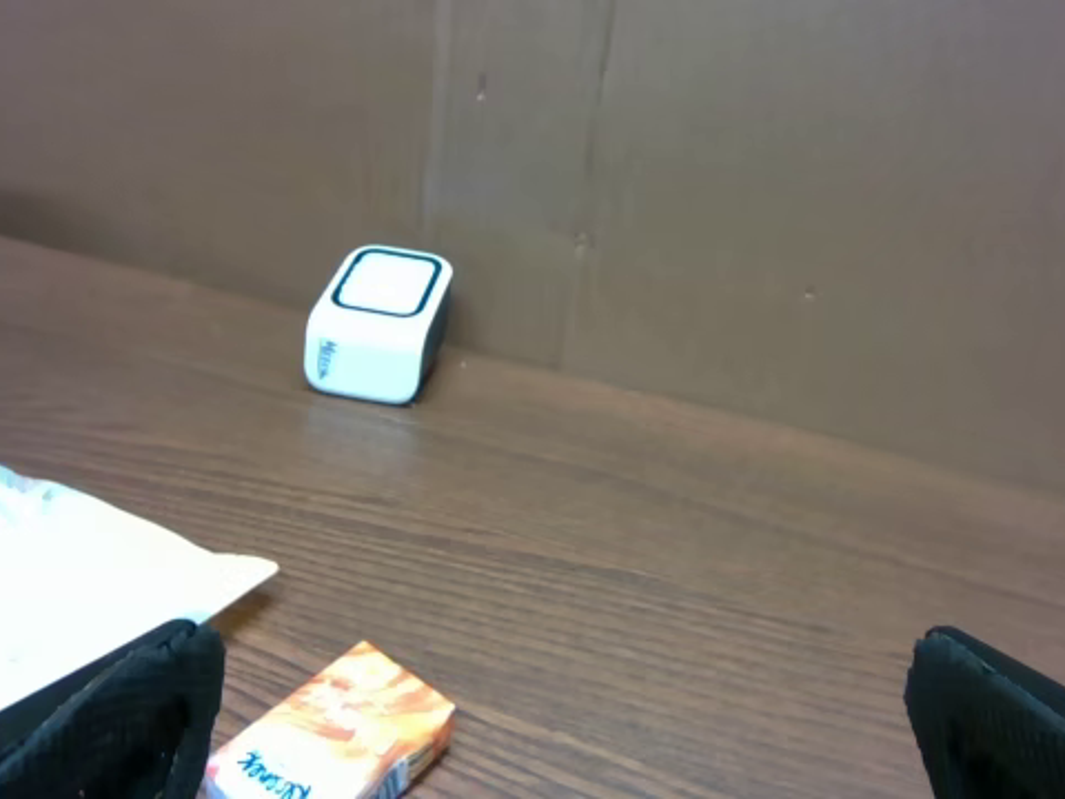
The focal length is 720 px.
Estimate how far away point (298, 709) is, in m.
0.26
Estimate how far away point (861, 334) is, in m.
0.57
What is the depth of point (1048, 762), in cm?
6.8
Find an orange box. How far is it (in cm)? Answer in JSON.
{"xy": [331, 733], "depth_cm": 25.7}
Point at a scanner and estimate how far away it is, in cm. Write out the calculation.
Pixel: (380, 325)
Opposite edges: (311, 311), (440, 334)
Span in pixels = √((440 - 311)² + (334 - 311)²) = 131 px
Physical span ≈ 9.7 cm
Distance from the camera = focal length × physical span / span in pixels = 720 × 9.7 / 131 = 53.3 cm
